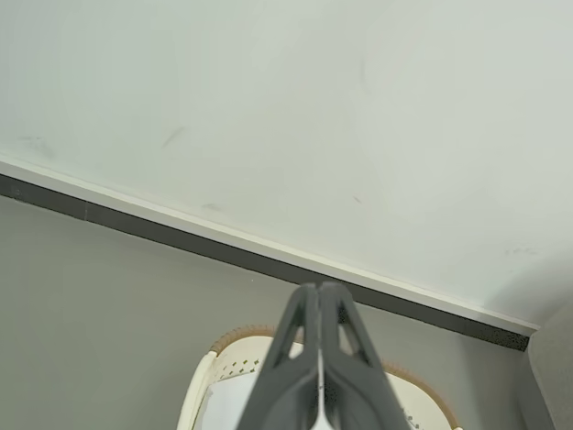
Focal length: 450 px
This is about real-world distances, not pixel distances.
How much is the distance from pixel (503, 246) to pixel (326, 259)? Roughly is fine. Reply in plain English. The Euclidean distance from pixel (503, 246) to pixel (326, 259) measures 29 centimeters.
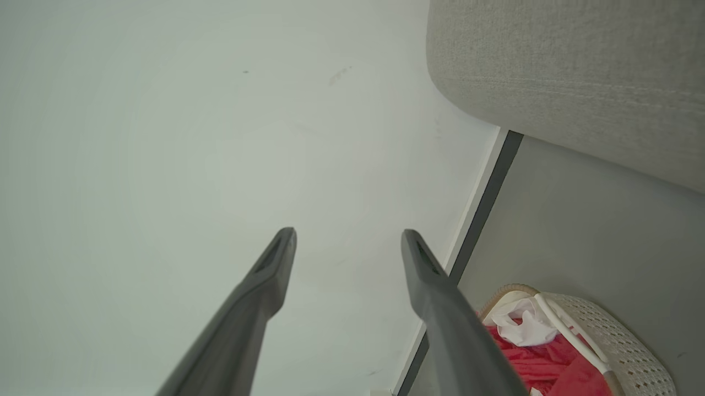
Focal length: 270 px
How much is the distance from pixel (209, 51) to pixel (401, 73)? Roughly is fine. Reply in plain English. The Euclidean distance from pixel (209, 51) to pixel (401, 73) measures 34 centimeters.
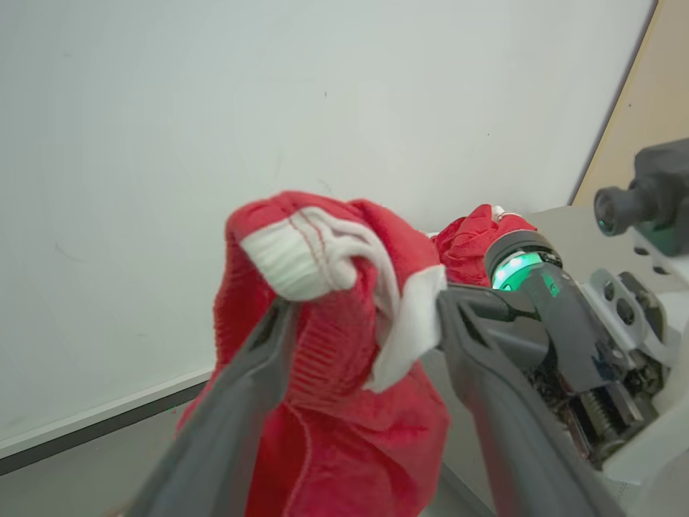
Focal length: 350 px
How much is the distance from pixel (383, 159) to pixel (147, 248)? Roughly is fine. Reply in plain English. The Euclidean distance from pixel (383, 159) to pixel (147, 248) measures 49 centimeters.
